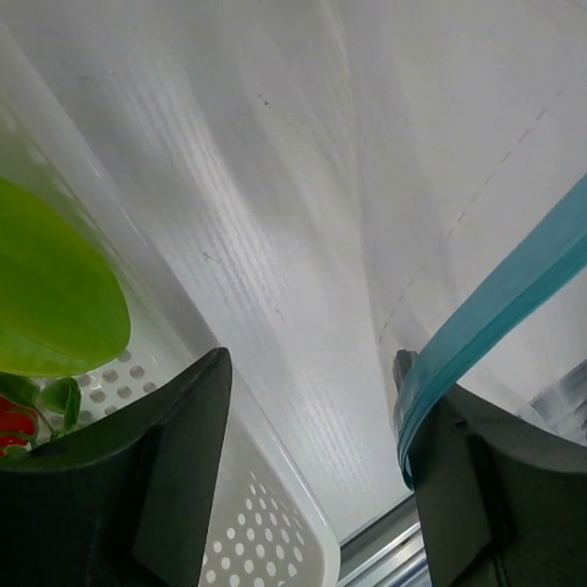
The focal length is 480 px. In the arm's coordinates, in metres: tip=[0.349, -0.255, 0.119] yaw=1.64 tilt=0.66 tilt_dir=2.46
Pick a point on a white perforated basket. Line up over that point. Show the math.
White perforated basket: at (261, 515)
Where the gripper would land: (218, 262)
Offset right in the picture ≈ 0.006 m
Offset up in the picture ≈ -0.146 m
Picture right, in the arm's axes = (cos(yaw), sin(yaw)) = (cos(1.64), sin(1.64)) = (-0.069, 0.998)
Picture up, in the arm's axes = (-sin(yaw), cos(yaw)) = (-0.998, -0.069)
Move = offset right · picture right + offset up · picture up = 0.006 · (-0.069, 0.998) + (-0.146) · (-0.998, -0.069) = (0.145, 0.016) m
Goal = tip + move = (0.349, -0.255) + (0.145, 0.016) = (0.494, -0.239) m
Length of the move = √(0.145² + 0.016²) = 0.146 m
Lined up already (within 0.02 m)? 0.146 ≥ 0.02, so no
